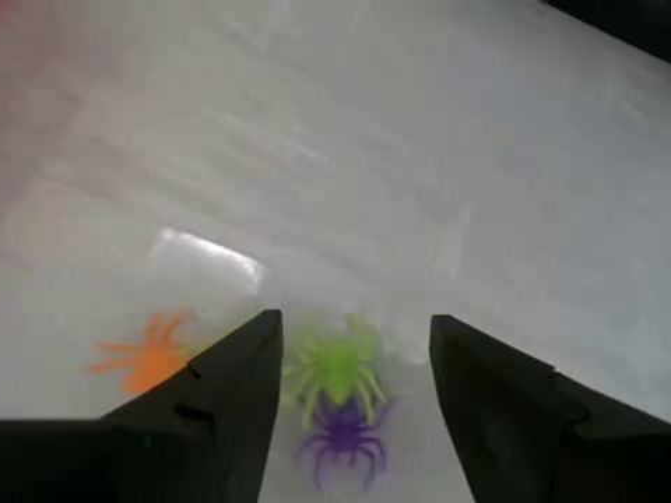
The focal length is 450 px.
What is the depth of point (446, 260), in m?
0.149
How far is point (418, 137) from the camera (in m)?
0.156
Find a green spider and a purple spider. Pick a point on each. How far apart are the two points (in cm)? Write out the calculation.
Green spider: pixel (336, 356), depth ≈ 13.9 cm
Purple spider: pixel (343, 425), depth ≈ 13.5 cm
Difference in the image plane ≈ 2.0 cm
Depth difference = 13.9 - 13.5 = 0.4 cm
Straight-line distance = sqrt(difference in the image plane^2 + depth difference^2) = sqrt(2.0^2 + 0.4^2) = 2.0 cm
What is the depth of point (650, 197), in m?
0.162
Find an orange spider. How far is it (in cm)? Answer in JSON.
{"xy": [160, 361], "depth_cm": 13.3}
